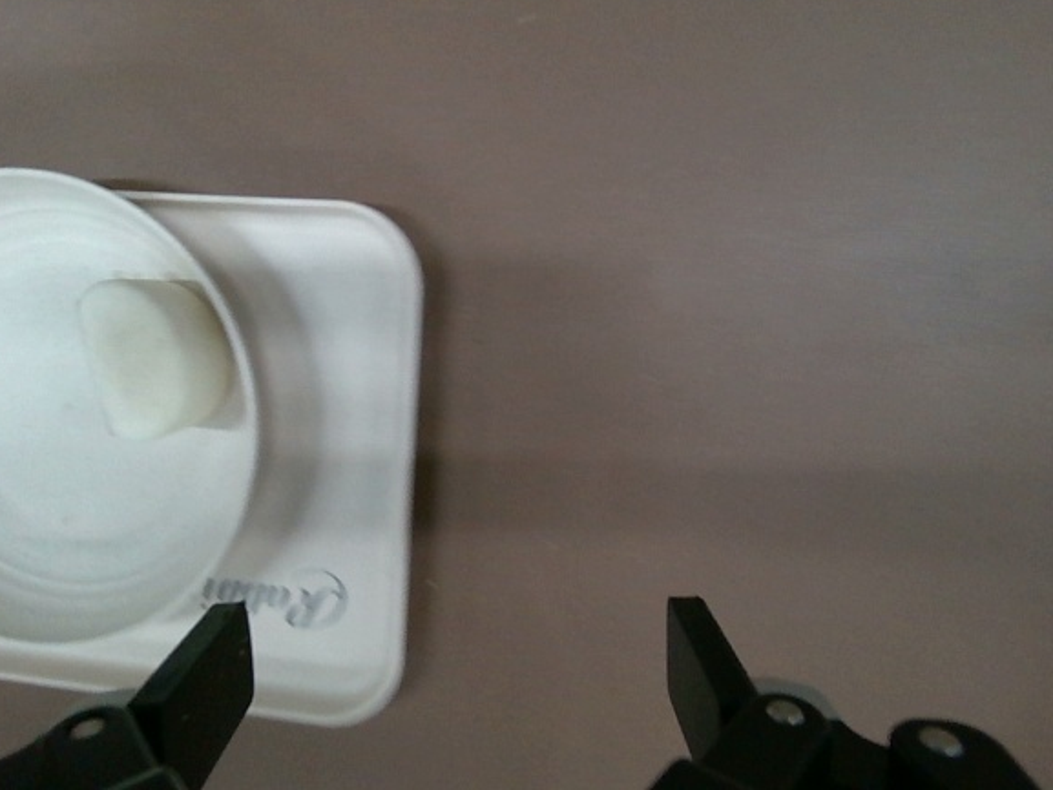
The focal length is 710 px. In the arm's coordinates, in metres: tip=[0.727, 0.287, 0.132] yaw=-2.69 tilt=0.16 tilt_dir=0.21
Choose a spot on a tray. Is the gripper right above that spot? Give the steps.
Tray: at (316, 278)
Spot straight below the gripper: (526, 472)
Gap right in the picture: about -0.087 m
Gap up in the picture: about 0.082 m
Picture right, in the arm's axes = (cos(yaw), sin(yaw)) = (cos(-2.69), sin(-2.69)) = (-0.900, -0.436)
Picture up, in the arm's axes = (-sin(yaw), cos(yaw)) = (0.436, -0.900)
Move = gap right * picture right + gap up * picture up = -0.087 * (-0.900, -0.436) + 0.082 * (0.436, -0.900) = (0.114, -0.036) m
New position = tip + move = (0.727, 0.287) + (0.114, -0.036) = (0.841, 0.251) m
Distance to move = sqrt(0.114^2 + (-0.036)^2) = 0.120 m
Lined up (within 0.02 m)? 0.120 >= 0.02, so no
